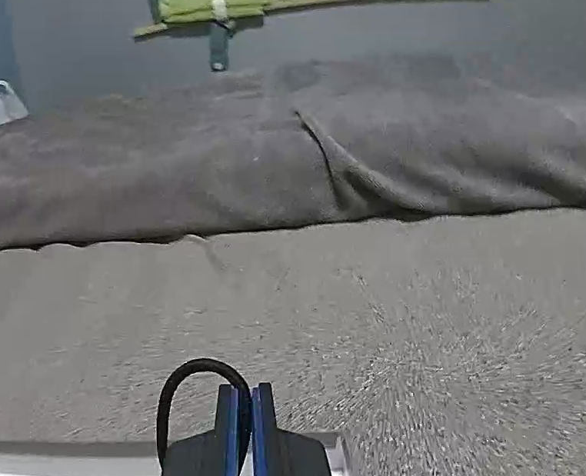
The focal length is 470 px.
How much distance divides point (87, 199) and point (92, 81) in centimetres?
169.3

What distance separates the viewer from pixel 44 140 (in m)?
0.976

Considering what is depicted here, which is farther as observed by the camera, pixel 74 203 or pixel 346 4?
pixel 346 4

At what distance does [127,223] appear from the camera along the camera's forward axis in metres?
0.635

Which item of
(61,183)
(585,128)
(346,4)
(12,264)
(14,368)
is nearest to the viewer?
(14,368)

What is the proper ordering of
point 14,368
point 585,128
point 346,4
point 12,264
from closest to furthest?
point 14,368 → point 585,128 → point 12,264 → point 346,4

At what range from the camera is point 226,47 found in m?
1.992

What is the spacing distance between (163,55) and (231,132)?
1.562m

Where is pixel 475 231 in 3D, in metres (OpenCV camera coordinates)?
(0.207, -0.011, 0.511)

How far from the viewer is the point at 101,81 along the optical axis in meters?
2.055

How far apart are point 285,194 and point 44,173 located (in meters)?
0.437

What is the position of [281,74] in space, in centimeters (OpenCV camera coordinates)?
(-2.1, -38.2, 106.5)

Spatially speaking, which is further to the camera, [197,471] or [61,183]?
[61,183]

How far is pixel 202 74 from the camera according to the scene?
2031 millimetres

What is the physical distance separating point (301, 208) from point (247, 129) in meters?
0.175

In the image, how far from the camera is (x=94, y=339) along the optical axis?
1.407ft

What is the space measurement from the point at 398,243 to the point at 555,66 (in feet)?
6.497

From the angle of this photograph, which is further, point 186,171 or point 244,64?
point 244,64

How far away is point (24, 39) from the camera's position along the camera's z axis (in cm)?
194.8

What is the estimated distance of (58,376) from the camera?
14.96 inches

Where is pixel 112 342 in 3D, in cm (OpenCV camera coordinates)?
(-17.1, 9.8, 42.1)

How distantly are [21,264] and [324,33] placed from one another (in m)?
1.720

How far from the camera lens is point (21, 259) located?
0.636 meters
